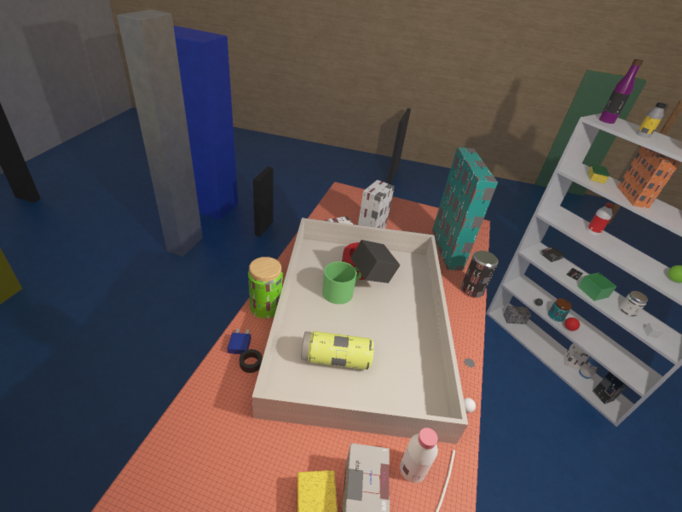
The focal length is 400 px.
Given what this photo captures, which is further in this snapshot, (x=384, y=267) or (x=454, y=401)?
(x=384, y=267)

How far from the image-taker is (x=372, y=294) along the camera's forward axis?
1.08 meters

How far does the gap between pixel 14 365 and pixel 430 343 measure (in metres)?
1.89

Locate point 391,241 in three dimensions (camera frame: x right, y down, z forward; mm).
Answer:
(154, -43, 1223)

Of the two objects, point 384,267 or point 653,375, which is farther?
point 653,375

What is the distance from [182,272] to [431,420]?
1978 millimetres

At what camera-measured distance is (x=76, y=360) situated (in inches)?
72.74

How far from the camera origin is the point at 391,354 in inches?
36.79

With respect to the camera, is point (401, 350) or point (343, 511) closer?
point (343, 511)

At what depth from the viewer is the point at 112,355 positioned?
1888mm

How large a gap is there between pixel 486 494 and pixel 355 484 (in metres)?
1.23

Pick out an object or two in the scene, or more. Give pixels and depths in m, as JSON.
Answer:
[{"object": "mug", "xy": [336, 288], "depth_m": 1.008}, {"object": "box", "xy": [376, 205], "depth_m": 1.204}, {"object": "plug", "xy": [239, 342], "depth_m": 0.897}]

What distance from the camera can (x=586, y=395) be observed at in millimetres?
1976

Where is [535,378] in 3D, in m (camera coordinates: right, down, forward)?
(0.989, 0.621, 2.040)

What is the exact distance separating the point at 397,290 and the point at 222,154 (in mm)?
1910

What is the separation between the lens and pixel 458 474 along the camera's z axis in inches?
29.19

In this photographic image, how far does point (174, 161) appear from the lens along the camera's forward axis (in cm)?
214.4

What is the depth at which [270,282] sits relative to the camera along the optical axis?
0.91 metres
